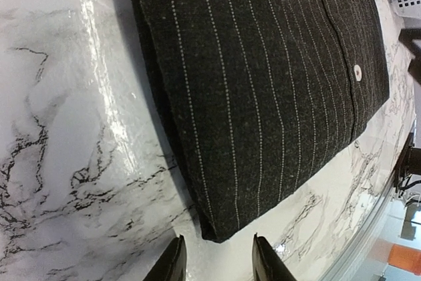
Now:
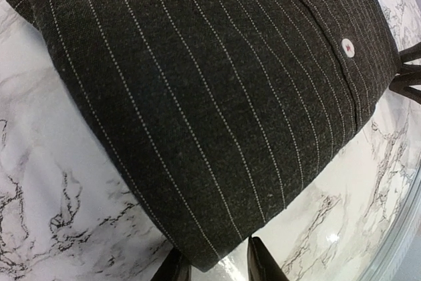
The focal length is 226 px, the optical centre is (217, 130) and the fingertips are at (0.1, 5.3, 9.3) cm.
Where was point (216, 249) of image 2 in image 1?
[239, 219]
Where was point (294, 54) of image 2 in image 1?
[323, 67]
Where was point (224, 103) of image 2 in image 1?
[278, 91]
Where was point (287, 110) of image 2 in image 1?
[315, 110]
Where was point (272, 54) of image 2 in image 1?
[311, 63]
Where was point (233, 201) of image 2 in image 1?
[266, 175]
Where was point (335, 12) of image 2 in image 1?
[353, 41]
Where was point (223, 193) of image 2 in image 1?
[262, 166]
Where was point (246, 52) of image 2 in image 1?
[297, 55]
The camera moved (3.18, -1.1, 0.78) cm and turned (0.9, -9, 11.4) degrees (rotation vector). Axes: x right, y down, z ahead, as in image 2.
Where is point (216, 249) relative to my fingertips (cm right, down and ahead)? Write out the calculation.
Same point in image 1: (239, 219)
Lens distortion: noticeable, but triangulation still works here
Without the rotation = (239, 219) rotated by (-0.9, 9, -11.4) degrees = (294, 216)
Shift in x = 294 − 216 = 78 px
Pixels from centre = 294 − 217 = 77 px
Depth = (focal length × move right − pixels from centre × move ahead) / shift = (226 × 3.18 − 77 × 0.78) / 78 = (718.68 − 60.06) / 78 = 658.62 / 78 = 8.4 cm
Right of the camera ≈ 0.0 cm
Down from the camera ≈ 4.9 cm
Offset = (right, down, depth) − fingertips = (0.0, 4.9, 8.4) − (0.1, 5.3, 9.3) = (-0.1, -0.4, -0.9) cm
Between the fingers? yes
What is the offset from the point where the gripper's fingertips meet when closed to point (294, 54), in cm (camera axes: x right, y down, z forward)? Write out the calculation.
Same point in image 1: (323, 67)
Lens distortion: too large to triangulate
Depth by eye ≈ 9.0 cm
Right of the camera ≈ 3.3 cm
Down from the camera ≈ -3.3 cm
Offset = (right, down, depth) − fingertips = (3.3, -3.3, 9.0) − (0.1, 5.3, 9.3) = (3.2, -8.6, -0.3) cm
Between the fingers? no
